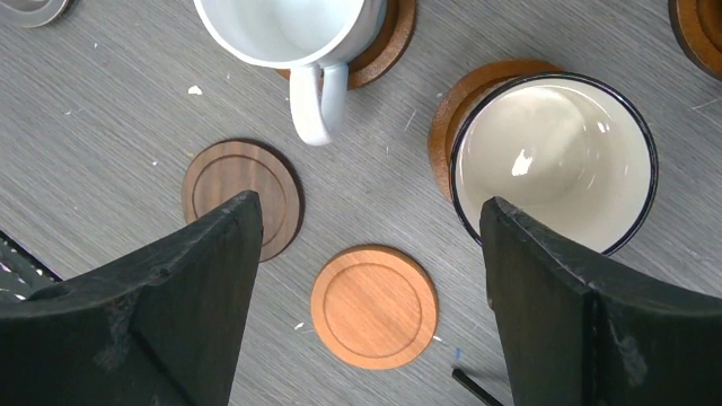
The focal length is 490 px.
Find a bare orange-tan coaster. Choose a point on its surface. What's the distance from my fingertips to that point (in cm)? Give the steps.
Where the fingertips would meet: at (370, 205), depth ≈ 14.9 cm
Bare orange-tan coaster: at (373, 307), depth ≈ 33.8 cm
Ahead = object depth - fingertip depth = 33.8 - 14.9 = 18.9 cm
Right of the fingertips ≈ -0.1 cm
Down from the fingertips ≈ 9.4 cm
Total distance = sqrt(ahead^2 + right^2 + down^2) = sqrt(18.9^2 + (-0.1)^2 + 9.4^2) = 21.1 cm
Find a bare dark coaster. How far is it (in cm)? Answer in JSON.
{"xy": [225, 174], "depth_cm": 34.2}
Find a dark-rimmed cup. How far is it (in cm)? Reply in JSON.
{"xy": [549, 157], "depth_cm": 30.1}
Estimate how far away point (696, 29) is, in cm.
28.1
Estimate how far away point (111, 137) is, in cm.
35.9
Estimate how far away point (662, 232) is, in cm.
30.8
